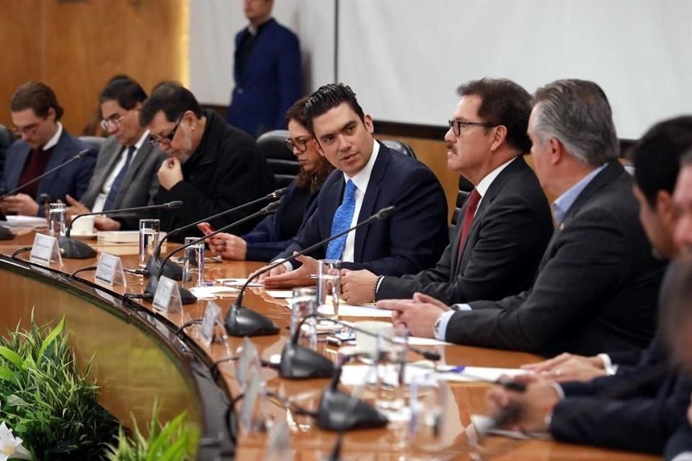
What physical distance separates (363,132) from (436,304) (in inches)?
66.4

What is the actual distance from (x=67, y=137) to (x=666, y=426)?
25.1 feet

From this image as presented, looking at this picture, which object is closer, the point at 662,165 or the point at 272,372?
the point at 662,165

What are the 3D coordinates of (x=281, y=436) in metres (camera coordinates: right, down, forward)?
(-0.09, 0.28, 2.51)

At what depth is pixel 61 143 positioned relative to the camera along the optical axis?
10.1 meters

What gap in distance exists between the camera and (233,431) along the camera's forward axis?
2.99 metres

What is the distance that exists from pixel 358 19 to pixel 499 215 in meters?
4.79

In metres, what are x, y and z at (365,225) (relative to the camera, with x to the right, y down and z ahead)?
(0.06, -0.02, 5.98)

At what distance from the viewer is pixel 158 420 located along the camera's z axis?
173 inches

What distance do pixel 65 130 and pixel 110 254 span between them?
4.02 metres

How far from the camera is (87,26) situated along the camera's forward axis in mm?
14186

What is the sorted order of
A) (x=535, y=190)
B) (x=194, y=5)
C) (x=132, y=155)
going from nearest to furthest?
1. (x=535, y=190)
2. (x=132, y=155)
3. (x=194, y=5)

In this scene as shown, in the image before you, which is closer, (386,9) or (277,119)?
(386,9)

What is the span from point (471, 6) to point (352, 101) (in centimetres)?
203

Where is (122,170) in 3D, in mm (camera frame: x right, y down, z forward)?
(-1104, -298, 9082)

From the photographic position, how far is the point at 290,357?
11.6ft

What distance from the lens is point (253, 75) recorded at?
1094cm

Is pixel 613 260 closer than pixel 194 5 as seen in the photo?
Yes

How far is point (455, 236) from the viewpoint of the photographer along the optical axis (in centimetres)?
540

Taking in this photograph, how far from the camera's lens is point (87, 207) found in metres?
9.29

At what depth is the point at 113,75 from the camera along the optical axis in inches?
557

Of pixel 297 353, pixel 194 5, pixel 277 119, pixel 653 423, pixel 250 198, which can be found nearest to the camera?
pixel 653 423

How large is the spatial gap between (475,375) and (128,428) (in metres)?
1.86
